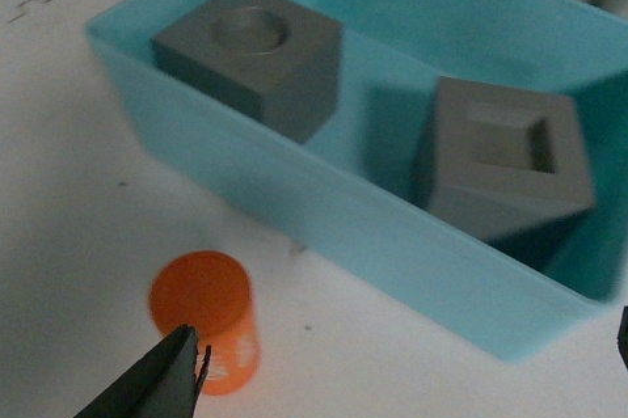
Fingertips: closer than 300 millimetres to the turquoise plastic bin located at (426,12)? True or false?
false
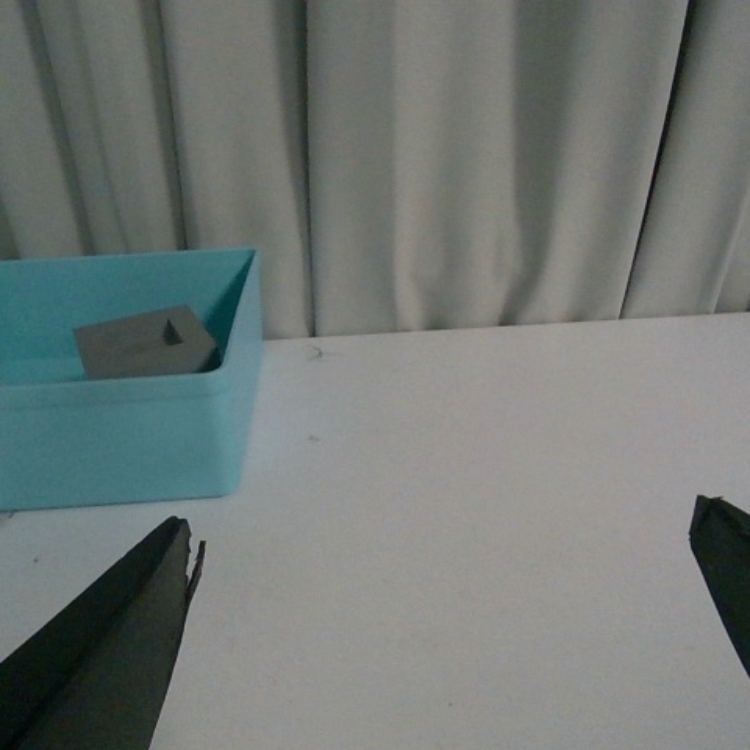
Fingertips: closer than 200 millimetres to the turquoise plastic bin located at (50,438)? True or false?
false
